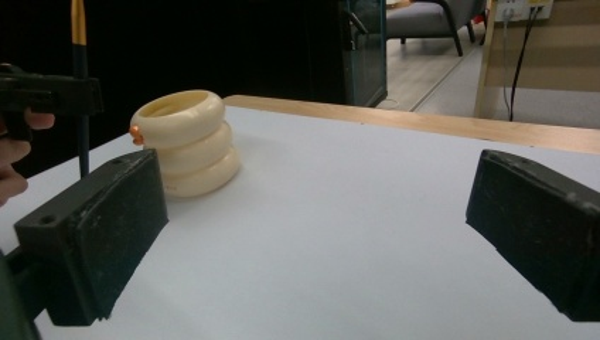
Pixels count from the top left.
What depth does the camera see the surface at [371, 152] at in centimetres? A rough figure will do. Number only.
38
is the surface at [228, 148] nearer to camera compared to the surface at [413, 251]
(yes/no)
No
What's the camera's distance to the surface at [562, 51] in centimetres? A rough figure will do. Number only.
114
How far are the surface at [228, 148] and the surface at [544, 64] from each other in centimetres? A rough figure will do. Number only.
140
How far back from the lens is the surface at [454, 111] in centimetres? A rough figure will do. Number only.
197
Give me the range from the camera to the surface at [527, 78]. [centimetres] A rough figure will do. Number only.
125
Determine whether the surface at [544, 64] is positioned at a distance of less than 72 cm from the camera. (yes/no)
No
